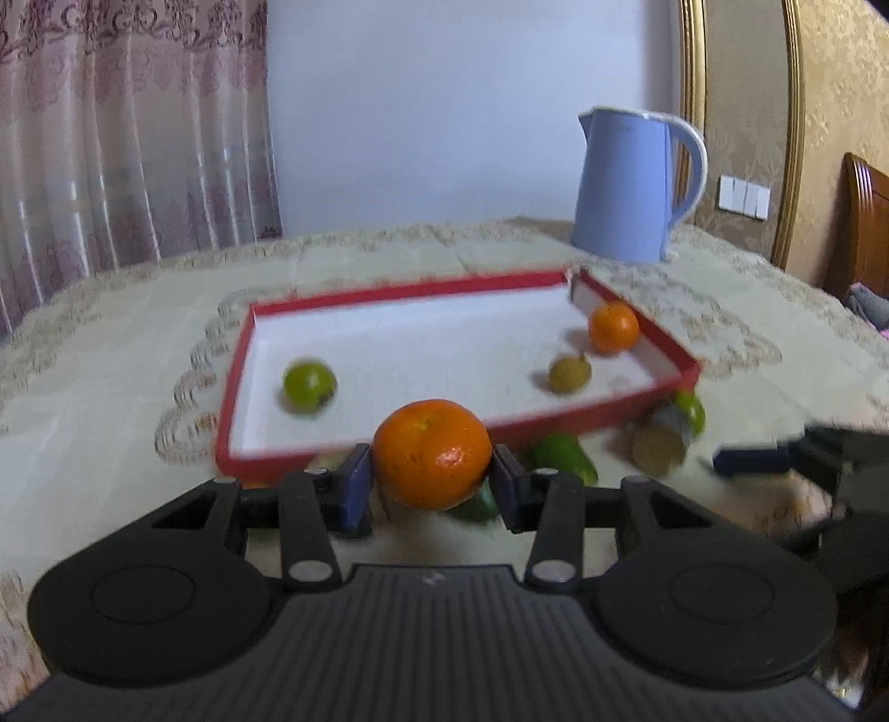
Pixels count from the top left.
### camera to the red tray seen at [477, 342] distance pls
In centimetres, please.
34.5

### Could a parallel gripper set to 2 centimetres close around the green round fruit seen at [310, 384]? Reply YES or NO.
NO.

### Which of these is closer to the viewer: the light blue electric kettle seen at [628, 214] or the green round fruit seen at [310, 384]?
green round fruit

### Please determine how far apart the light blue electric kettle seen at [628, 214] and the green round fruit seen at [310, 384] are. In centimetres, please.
51.0

